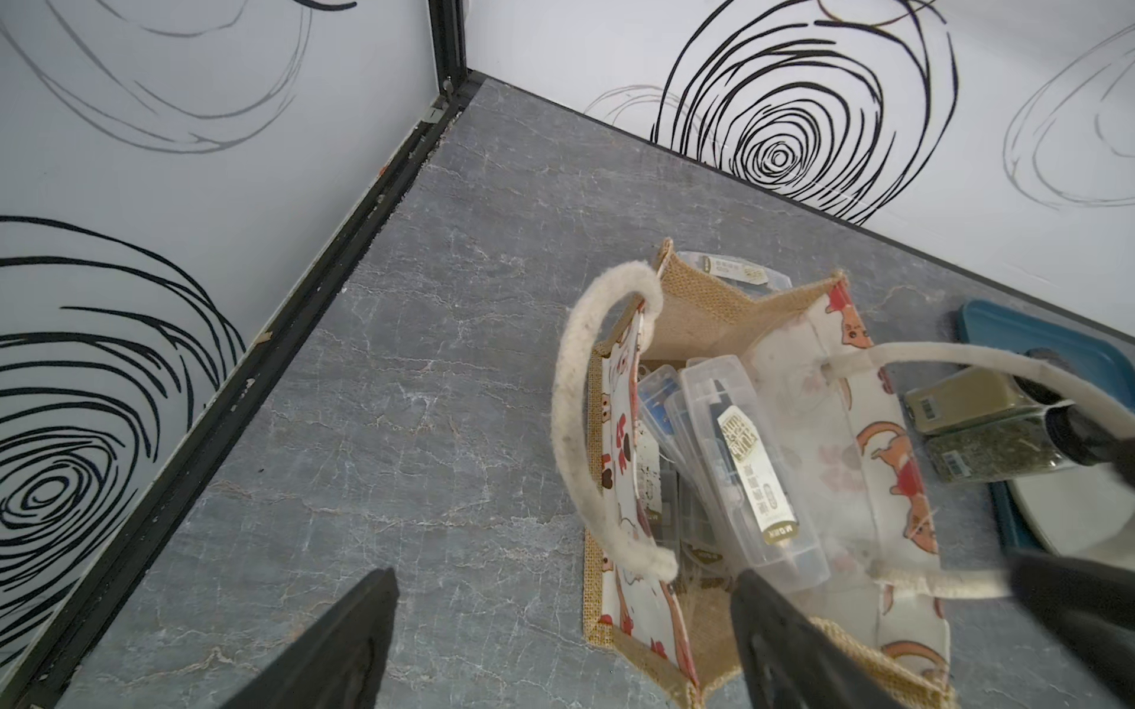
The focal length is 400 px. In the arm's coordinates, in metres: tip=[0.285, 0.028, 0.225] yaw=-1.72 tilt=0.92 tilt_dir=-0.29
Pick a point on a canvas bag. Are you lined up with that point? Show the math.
Canvas bag: at (876, 609)
Where the gripper would land if lowered vertically: (511, 566)
Offset right in the picture: about 0.186 m
Offset up in the picture: about -0.019 m
Picture right, in the arm's axes = (cos(yaw), sin(yaw)) = (cos(-1.72), sin(-1.72)) = (-0.149, -0.989)
Picture up, in the arm's axes = (-sin(yaw), cos(yaw)) = (0.989, -0.149)
Move = offset right * picture right + offset up * picture up = 0.186 * (-0.149, -0.989) + (-0.019) * (0.989, -0.149) = (-0.047, -0.181) m
New position = tip + move = (0.285, 0.028) + (-0.047, -0.181) = (0.238, -0.153) m
Distance to move = sqrt((-0.047)^2 + (-0.181)^2) = 0.187 m
Lined up (within 0.02 m)? 0.187 >= 0.02, so no
